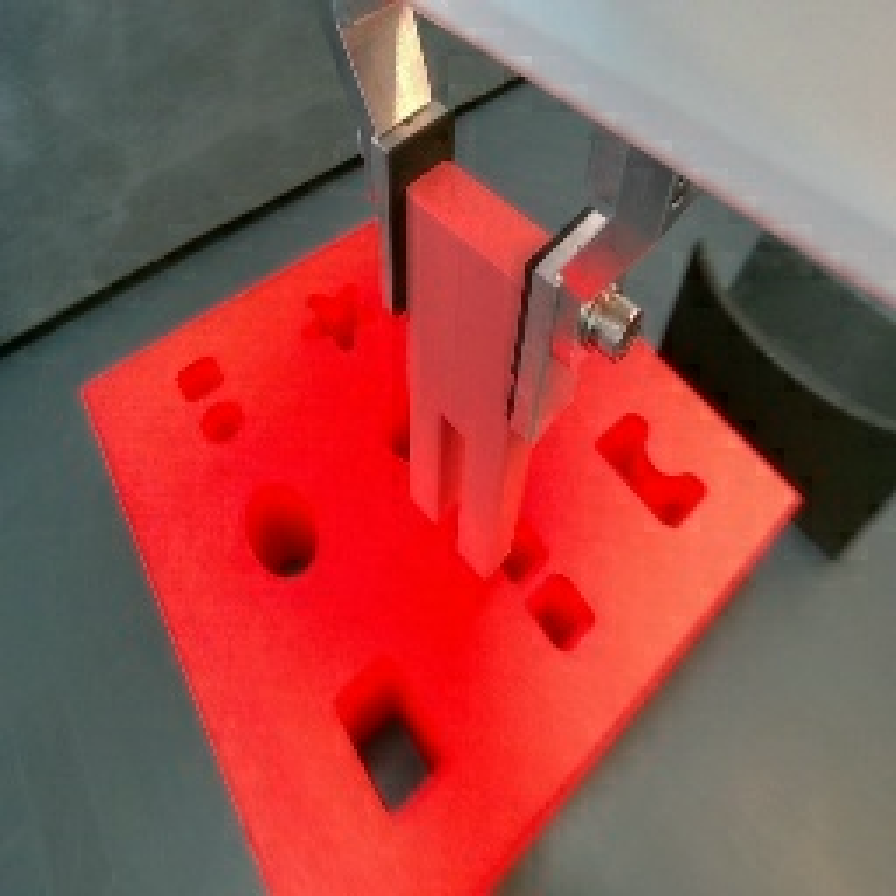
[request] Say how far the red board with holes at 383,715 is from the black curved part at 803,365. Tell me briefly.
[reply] roughly 287mm
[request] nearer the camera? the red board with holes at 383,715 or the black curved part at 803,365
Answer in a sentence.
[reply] The red board with holes is closer to the camera.
